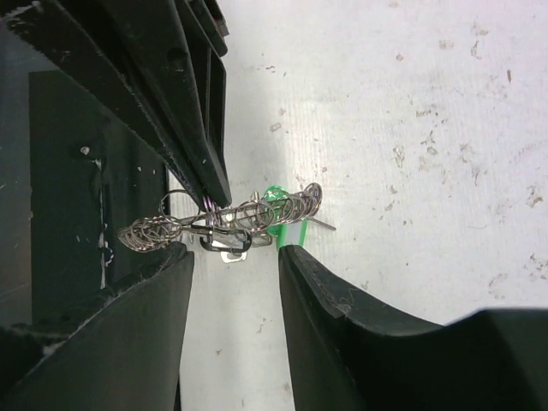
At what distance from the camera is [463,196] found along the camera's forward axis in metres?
0.372

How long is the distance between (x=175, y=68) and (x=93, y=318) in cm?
10.7

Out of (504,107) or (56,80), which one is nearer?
(56,80)

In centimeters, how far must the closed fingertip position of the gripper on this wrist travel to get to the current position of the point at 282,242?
20.6

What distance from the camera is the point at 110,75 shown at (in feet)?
0.458

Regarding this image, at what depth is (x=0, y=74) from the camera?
0.356 meters

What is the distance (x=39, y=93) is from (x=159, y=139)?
0.925 ft

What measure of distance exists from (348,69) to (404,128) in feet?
0.265

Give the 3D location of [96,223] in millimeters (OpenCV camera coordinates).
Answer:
(-172, 17, 345)

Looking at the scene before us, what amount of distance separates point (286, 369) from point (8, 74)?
1.323 feet

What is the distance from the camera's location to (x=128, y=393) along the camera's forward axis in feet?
0.220

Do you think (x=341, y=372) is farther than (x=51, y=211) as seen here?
No

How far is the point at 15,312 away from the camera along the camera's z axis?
33.1cm

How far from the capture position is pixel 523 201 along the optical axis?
0.375 metres

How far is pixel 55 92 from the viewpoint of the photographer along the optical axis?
1.166ft

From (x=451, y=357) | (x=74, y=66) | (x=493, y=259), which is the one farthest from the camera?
(x=493, y=259)

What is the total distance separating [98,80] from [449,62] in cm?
36.0

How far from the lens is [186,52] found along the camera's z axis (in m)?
0.142

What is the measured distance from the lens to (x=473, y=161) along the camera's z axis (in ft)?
1.236

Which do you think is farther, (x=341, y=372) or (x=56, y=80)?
(x=56, y=80)

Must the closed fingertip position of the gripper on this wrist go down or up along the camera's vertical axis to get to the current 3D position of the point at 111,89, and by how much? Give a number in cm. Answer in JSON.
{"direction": "up", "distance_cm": 6.5}

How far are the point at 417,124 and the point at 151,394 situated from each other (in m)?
0.361

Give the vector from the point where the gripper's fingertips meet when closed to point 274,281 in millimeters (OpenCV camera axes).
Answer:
(16, 53, 203)

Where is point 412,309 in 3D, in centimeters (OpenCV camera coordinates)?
(12.7, 9.7, 35.7)

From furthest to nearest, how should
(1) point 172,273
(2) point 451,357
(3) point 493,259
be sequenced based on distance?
(3) point 493,259, (1) point 172,273, (2) point 451,357

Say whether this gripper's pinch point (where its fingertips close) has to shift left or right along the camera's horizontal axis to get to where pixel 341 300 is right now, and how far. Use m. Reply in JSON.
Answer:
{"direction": "right", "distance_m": 0.032}

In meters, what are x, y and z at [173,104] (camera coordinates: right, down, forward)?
(-0.042, -0.043, 0.153)
